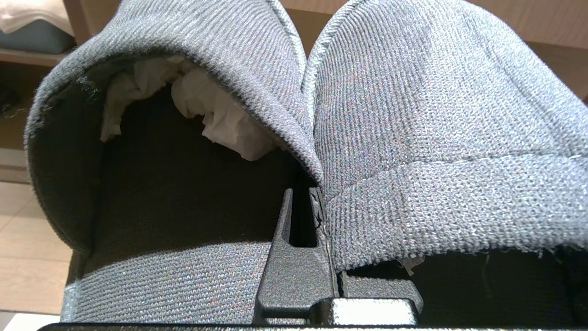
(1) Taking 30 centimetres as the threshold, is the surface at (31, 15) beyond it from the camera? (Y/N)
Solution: Y
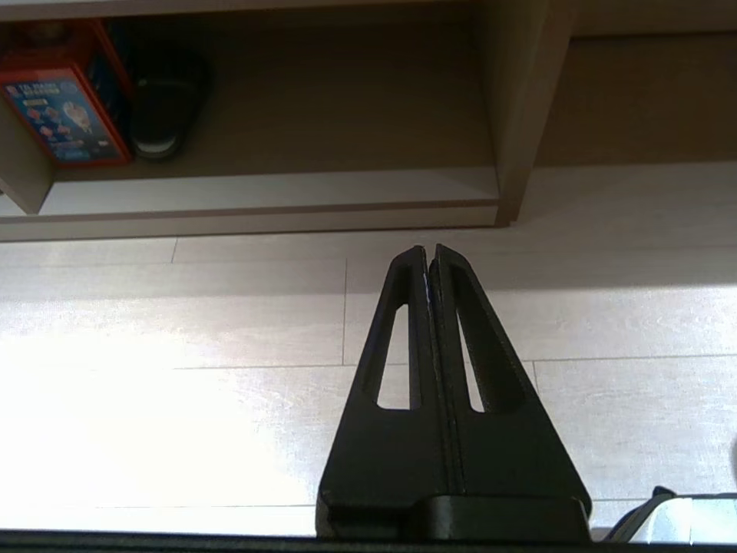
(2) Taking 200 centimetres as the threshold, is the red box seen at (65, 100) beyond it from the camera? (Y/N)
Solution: N
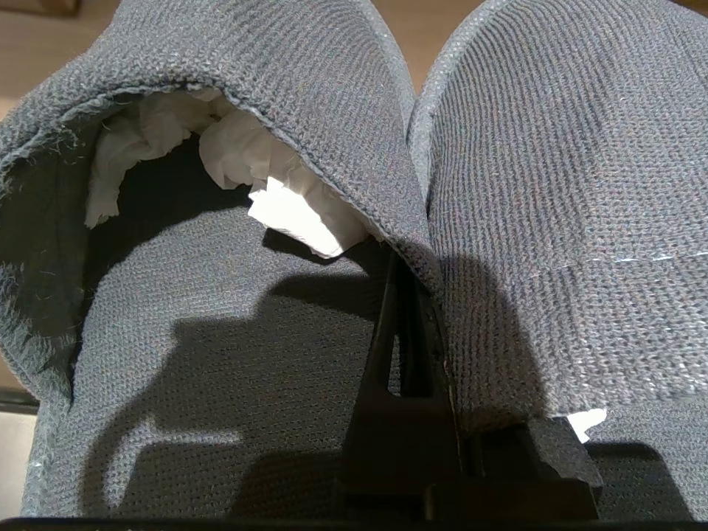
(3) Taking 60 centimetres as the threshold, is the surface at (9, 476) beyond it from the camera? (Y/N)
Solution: N
